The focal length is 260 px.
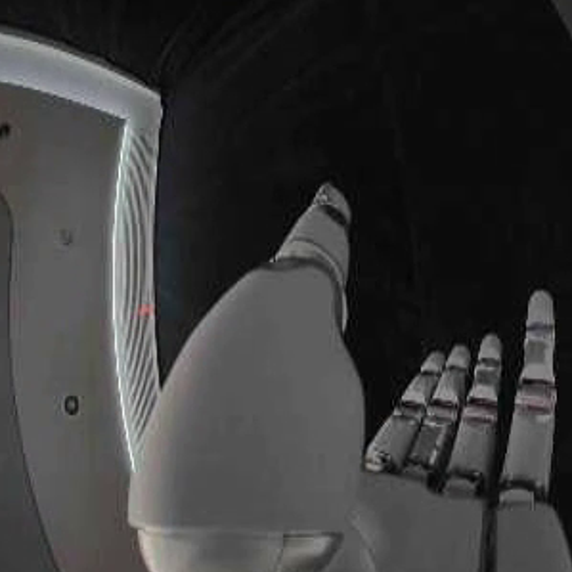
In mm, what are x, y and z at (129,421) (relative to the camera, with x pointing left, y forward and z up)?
(871, 1206, -540)

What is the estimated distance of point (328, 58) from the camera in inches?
27.11

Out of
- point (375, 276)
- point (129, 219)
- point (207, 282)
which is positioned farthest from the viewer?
point (129, 219)

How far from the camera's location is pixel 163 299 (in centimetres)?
128.1

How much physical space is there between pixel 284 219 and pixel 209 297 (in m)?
0.419

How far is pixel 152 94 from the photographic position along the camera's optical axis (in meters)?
1.427

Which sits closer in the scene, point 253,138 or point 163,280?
point 253,138

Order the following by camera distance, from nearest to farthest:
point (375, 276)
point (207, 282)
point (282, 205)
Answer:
point (375, 276) < point (282, 205) < point (207, 282)

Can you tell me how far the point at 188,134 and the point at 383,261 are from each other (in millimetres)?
1089

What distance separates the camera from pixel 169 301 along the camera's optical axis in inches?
48.67

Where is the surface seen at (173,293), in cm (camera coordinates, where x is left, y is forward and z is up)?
(54.5, 121.1, -2.0)

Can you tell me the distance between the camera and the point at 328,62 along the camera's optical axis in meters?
0.689

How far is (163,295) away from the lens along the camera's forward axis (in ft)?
4.201

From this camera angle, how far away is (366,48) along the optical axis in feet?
1.991

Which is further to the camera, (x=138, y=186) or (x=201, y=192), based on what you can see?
(x=138, y=186)

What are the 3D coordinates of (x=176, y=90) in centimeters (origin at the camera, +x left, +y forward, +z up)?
(66.9, 132.7, 89.6)

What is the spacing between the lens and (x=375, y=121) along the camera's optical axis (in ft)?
1.951

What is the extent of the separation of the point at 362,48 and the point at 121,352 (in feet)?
4.845

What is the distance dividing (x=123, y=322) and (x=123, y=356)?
14.1cm

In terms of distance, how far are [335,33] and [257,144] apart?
390 mm

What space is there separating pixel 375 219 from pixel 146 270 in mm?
1217

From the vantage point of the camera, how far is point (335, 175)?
2.204ft

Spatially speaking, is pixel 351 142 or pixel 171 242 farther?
pixel 171 242
